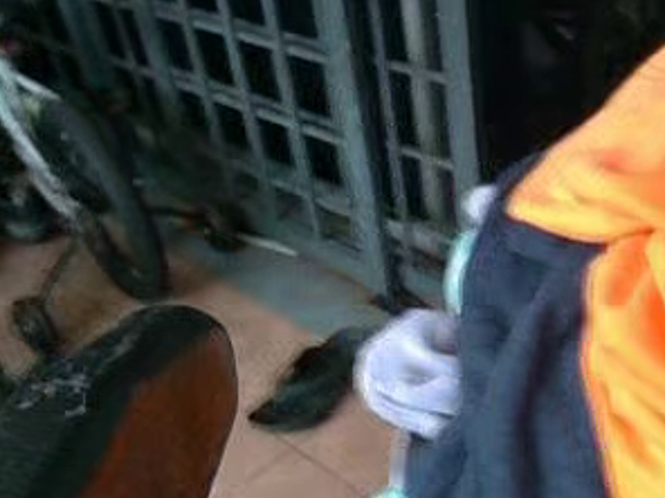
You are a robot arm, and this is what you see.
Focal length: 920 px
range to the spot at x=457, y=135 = 45 in.
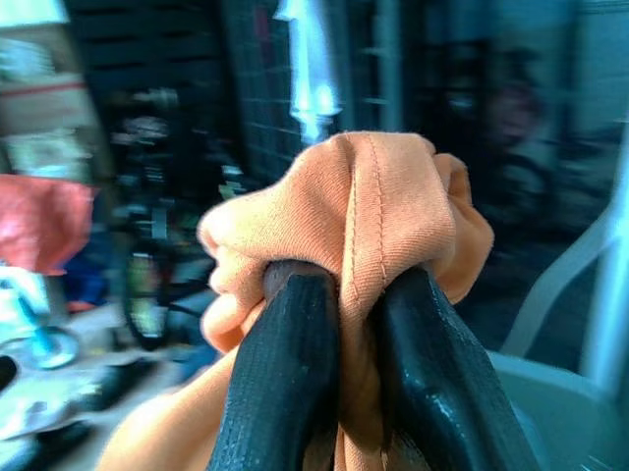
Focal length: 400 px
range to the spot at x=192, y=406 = 3 in.
